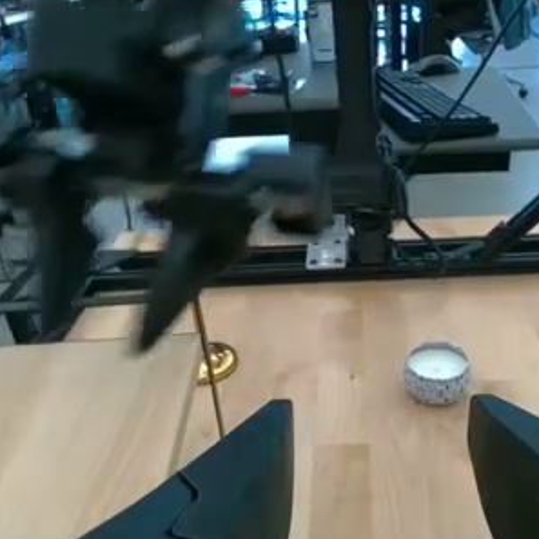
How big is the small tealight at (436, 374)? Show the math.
True span ≈ 5.7 cm
Endpoints: (405, 374), (469, 374)
Span in pixels = 469 - 405 = 64 px
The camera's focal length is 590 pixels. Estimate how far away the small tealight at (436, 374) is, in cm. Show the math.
Depth = focal length · true span / span in pixels = 590 · 5.7 / 64 = 52.5 cm
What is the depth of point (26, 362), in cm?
39.5
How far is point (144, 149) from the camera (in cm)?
26.7
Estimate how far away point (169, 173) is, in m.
0.268
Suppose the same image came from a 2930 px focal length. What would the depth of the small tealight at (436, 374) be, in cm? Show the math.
Depth = focal length · true span / span in pixels = 2930 · 5.7 / 64 = 261.0 cm
